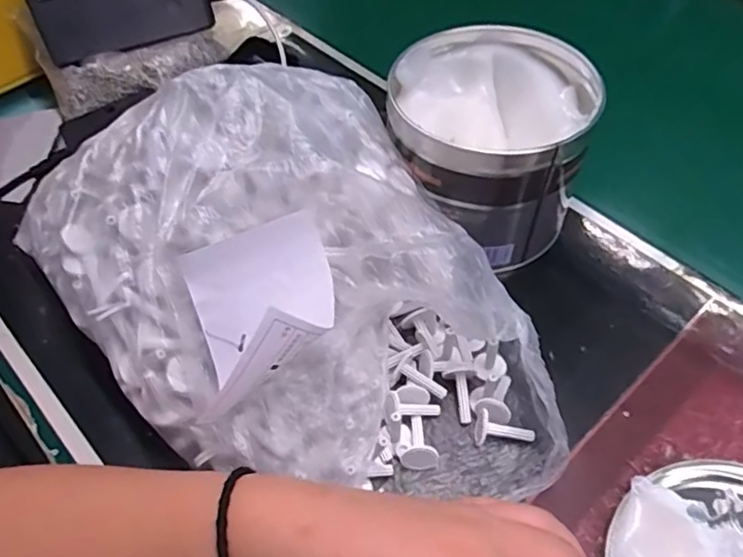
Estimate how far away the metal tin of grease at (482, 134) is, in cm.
38.7
